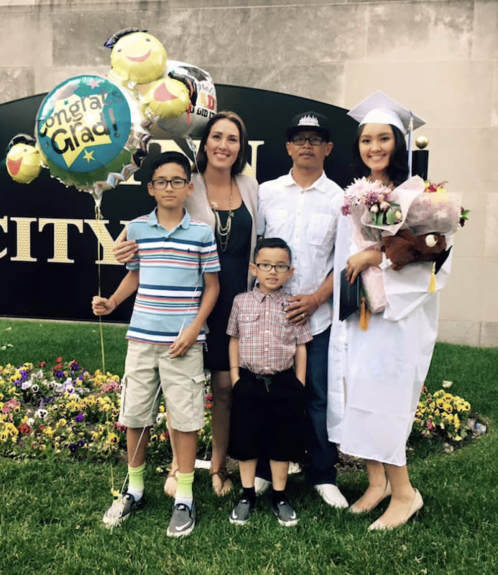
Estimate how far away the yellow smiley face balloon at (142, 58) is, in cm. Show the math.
Endpoints: (110, 58), (167, 58)
True span ≈ 26.0 cm
Span in pixels = 167 − 110 = 57 px
Focal length ≈ 590 px
Depth = focal length × true span / span in pixels = 590 × 26.0 / 57 = 269.1 cm
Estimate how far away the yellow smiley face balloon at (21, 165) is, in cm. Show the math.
Endpoints: (24, 143), (24, 183)
True span ≈ 20.0 cm
Span in pixels = 183 − 143 = 40 px
Depth = focal length × true span / span in pixels = 590 × 20.0 / 40 = 295.0 cm
